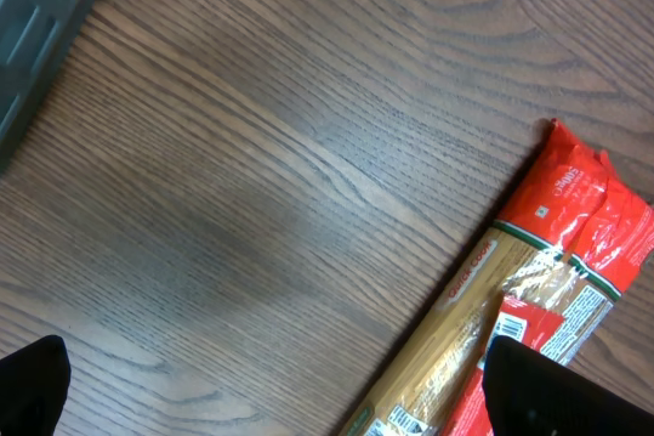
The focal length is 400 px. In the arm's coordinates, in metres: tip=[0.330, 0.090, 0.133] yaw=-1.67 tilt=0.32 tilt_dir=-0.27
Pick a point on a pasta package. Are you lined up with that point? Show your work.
Pasta package: pixel (564, 247)
Where the gripper would land: (256, 242)
Offset right in the image ≈ 0.164 m
Offset up in the image ≈ 0.005 m
Image right, in the arm's axes = (cos(yaw), sin(yaw)) = (cos(-1.67), sin(-1.67)) = (-0.099, -0.995)
Image up, in the arm's axes = (-sin(yaw), cos(yaw)) = (0.995, -0.099)
Move = offset right × image right + offset up × image up = 0.164 × (-0.099, -0.995) + 0.005 × (0.995, -0.099) = (-0.011, -0.164) m
New position = tip + move = (0.330, 0.090) + (-0.011, -0.164) = (0.319, -0.074) m
Length of the move = √((-0.011)² + (-0.164)²) = 0.164 m
Lined up (within 0.02 m)? 0.164 ≥ 0.02, so no
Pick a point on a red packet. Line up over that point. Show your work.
Red packet: pixel (527, 322)
Where the gripper would land: (256, 242)
Offset right in the image ≈ 0.143 m
Offset up in the image ≈ -0.034 m
Image right, in the arm's axes = (cos(yaw), sin(yaw)) = (cos(-1.67), sin(-1.67)) = (-0.099, -0.995)
Image up, in the arm's axes = (-sin(yaw), cos(yaw)) = (0.995, -0.099)
Move = offset right × image right + offset up × image up = 0.143 × (-0.099, -0.995) + (-0.034) × (0.995, -0.099) = (-0.048, -0.139) m
New position = tip + move = (0.330, 0.090) + (-0.048, -0.139) = (0.282, -0.049) m
Length of the move = √((-0.048)² + (-0.139)²) = 0.147 m
Already lined up (within 0.02 m)? 0.147 ≥ 0.02, so no
